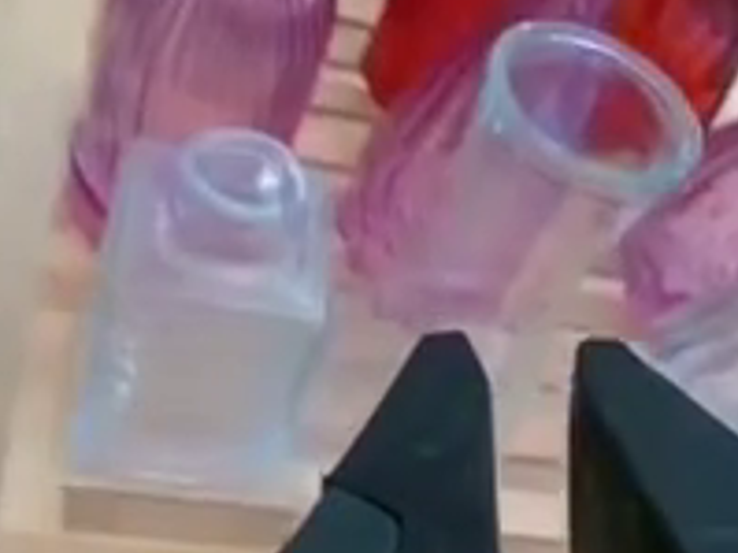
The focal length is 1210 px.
Pixel <446, 228> lies at roughly 10.9 inches from the camera.
Pixel <402, 547> lies at roughly 2.7 inches from the camera.
Pixel <406, 543> lies at roughly 2.7 inches from the camera.
Pixel <532, 246> lies at roughly 10.0 inches from the camera.
